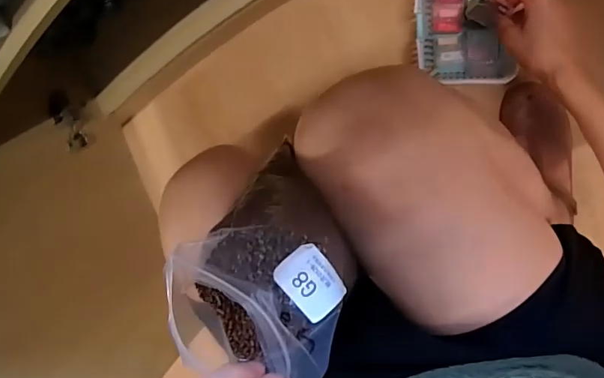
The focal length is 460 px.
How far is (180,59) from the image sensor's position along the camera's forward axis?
664 mm

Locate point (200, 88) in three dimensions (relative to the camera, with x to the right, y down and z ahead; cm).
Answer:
(-18.4, -17.0, 77.4)

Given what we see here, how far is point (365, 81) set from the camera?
29.7cm

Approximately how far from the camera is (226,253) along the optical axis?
0.260 metres

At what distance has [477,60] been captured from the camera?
0.574m

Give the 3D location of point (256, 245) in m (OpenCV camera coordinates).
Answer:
(-0.026, 0.030, 0.256)

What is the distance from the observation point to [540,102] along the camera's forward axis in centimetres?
55.7

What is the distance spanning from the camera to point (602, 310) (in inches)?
14.45

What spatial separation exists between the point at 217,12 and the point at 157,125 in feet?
0.910

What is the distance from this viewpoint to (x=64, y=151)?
0.622 m

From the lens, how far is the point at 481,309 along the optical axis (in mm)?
316

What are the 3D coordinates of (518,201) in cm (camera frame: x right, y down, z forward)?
(16.3, 0.8, 32.2)

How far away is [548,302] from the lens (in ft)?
1.056
